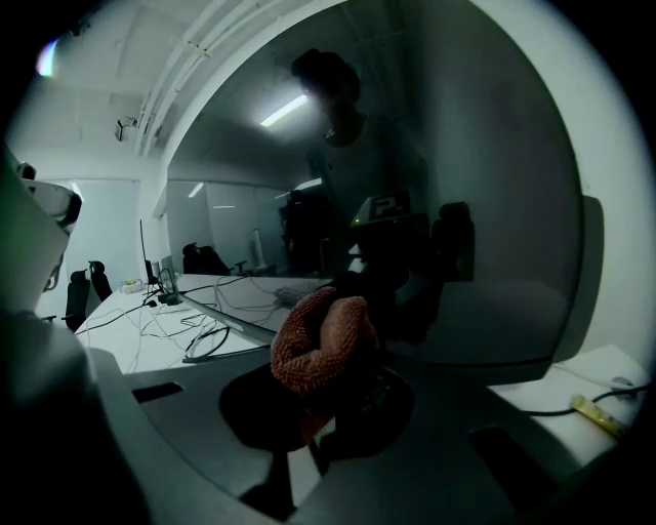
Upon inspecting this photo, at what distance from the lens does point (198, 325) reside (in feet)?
1.22

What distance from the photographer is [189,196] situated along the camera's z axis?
1.24 meters
